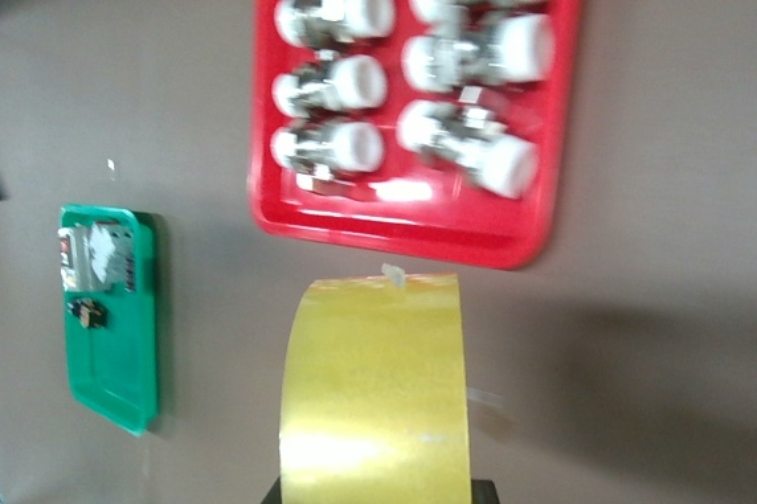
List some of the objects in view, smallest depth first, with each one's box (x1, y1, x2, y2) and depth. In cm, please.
1. metal valve with white caps: [402, 12, 555, 93], 33.8 cm
2. metal valve with white caps: [396, 98, 537, 198], 36.4 cm
3. metal valve with white caps: [271, 56, 388, 118], 42.0 cm
4. metal valve with white caps: [270, 118, 384, 181], 44.1 cm
5. red plastic tray: [249, 0, 581, 269], 45.2 cm
6. metal electronic component: [58, 222, 135, 292], 74.5 cm
7. small black component: [66, 298, 107, 328], 80.4 cm
8. green plastic tray: [61, 205, 157, 435], 84.1 cm

